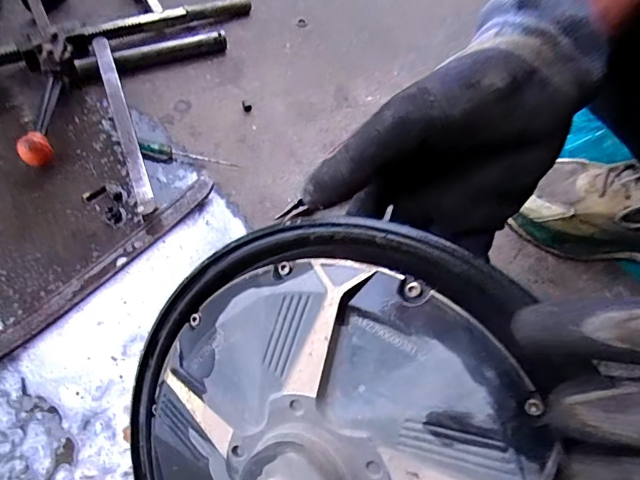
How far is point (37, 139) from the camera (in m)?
0.43
